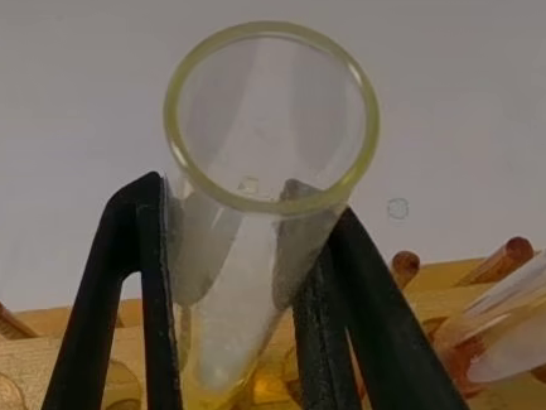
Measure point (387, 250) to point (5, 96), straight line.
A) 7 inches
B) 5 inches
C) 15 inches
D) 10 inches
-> A) 7 inches
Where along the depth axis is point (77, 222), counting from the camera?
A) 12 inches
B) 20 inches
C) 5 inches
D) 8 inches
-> A) 12 inches
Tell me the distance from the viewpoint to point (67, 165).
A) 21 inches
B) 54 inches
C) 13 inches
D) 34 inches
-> C) 13 inches
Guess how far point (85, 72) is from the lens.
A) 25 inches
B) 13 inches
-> B) 13 inches
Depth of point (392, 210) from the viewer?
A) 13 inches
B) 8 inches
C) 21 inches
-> A) 13 inches
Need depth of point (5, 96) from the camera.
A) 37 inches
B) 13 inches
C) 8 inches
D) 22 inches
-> B) 13 inches
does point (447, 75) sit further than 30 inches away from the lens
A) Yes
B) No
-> B) No
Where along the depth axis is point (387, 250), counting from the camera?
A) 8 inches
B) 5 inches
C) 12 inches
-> C) 12 inches
